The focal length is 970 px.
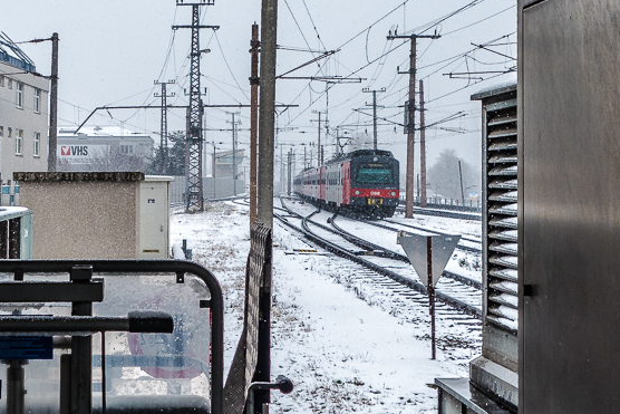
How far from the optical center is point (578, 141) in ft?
11.8

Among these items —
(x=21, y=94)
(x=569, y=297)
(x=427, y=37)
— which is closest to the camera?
(x=569, y=297)

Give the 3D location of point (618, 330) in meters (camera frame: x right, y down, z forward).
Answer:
(1.03, 0.41, 3.20)

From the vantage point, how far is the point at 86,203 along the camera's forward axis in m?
15.3

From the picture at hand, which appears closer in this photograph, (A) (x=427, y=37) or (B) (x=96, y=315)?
(B) (x=96, y=315)

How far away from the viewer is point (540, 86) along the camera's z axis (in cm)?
400

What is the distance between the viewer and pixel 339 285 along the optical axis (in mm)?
22697

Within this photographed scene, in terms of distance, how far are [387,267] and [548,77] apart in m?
22.0

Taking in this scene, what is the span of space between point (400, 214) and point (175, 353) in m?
49.7

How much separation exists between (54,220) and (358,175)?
1125 inches

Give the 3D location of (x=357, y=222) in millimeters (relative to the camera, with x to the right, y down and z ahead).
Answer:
(2333, 791, 47579)

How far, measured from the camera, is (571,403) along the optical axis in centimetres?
357

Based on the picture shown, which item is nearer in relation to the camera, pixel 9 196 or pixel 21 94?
pixel 9 196

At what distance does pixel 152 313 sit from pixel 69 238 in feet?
41.3

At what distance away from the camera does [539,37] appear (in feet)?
13.2

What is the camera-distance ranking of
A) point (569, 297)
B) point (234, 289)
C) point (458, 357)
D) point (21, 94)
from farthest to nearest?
point (21, 94) → point (234, 289) → point (458, 357) → point (569, 297)

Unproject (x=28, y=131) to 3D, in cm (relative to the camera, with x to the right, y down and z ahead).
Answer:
(-1839, -488, 6499)

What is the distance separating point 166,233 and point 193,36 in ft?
117

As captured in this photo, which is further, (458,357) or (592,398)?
(458,357)

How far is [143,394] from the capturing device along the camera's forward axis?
10.0 feet

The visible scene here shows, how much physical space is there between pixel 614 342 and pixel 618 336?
33mm

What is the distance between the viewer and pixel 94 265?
305 centimetres

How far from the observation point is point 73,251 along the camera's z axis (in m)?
15.0
